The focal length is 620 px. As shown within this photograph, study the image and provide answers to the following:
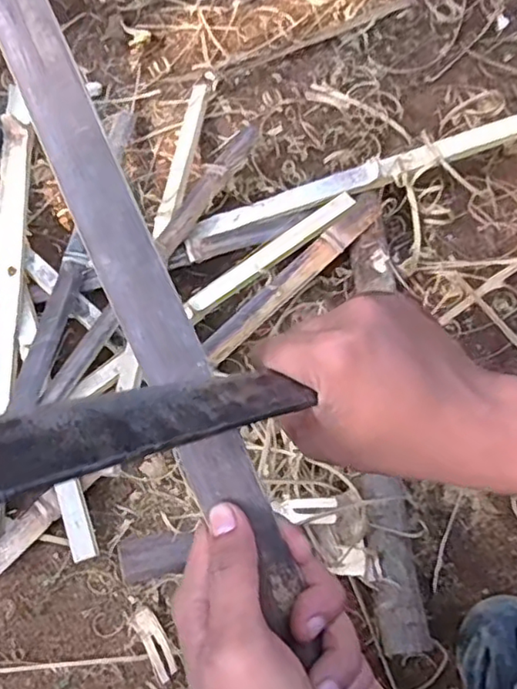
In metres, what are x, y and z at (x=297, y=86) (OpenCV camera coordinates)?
(0.047, -0.378, 0.980)

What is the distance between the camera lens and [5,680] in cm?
61.0

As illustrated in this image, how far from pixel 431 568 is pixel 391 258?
0.37 meters

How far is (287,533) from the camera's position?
0.27m

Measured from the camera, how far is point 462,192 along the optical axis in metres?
0.90

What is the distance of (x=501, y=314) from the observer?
2.745 ft

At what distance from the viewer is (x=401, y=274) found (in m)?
0.80

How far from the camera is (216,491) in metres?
0.27

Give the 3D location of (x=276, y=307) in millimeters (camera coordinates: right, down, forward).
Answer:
(14, -41, 780)

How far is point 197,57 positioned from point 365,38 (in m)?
0.26

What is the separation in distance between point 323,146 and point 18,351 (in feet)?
1.75

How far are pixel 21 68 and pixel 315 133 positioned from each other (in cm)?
72.8

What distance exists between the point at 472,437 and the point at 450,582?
475mm

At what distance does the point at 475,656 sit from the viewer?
631 mm

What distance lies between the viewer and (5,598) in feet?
2.13

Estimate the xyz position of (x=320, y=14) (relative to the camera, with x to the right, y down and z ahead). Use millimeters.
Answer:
(83, -497, 1018)

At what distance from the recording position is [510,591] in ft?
2.27
